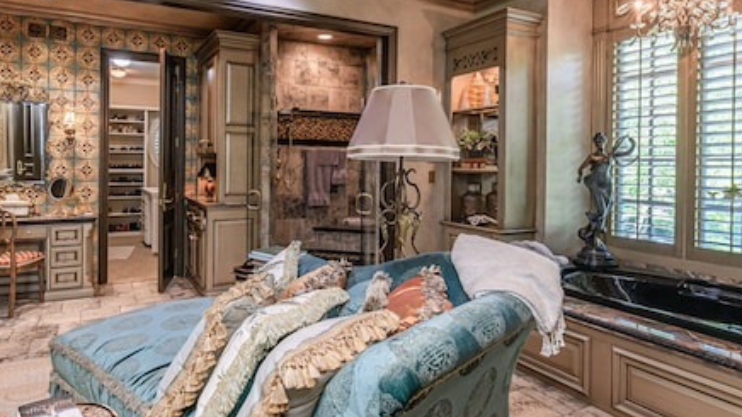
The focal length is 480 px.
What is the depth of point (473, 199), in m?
4.381
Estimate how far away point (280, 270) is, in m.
2.242
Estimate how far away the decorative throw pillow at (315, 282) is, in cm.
203.5
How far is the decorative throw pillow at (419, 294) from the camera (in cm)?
170.7
